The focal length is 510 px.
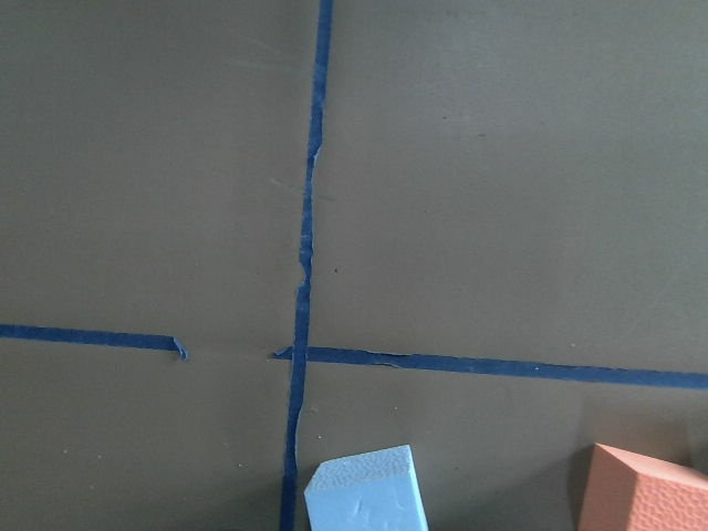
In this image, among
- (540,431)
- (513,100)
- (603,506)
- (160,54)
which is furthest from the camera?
(160,54)

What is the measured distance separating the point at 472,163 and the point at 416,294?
97 mm

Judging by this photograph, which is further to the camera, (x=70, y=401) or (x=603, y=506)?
(x=70, y=401)

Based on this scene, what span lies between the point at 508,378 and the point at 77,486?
301 millimetres

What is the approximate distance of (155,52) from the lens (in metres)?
0.377

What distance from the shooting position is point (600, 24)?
0.345m

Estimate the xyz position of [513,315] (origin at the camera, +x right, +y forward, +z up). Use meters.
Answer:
(0.103, 0.333, -0.034)

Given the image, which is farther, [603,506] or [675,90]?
[675,90]

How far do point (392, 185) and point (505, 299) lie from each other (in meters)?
0.107

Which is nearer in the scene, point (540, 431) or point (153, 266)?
point (540, 431)

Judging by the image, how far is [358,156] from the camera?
35.4cm

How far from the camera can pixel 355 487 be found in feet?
0.908

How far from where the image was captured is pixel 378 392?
33.7 cm

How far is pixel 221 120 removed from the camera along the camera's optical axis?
0.367 metres

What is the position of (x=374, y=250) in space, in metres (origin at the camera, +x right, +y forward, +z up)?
(0.013, 0.346, 0.009)

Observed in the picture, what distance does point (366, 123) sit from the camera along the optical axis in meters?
0.356

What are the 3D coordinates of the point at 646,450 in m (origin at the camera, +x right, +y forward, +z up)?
(0.180, 0.316, -0.116)

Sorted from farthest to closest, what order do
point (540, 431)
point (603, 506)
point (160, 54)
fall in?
point (160, 54) → point (540, 431) → point (603, 506)

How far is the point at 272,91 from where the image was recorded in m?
0.365

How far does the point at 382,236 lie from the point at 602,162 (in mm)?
153

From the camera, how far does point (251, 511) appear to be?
337 millimetres

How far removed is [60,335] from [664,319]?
0.408 meters

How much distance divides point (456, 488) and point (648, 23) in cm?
33.3
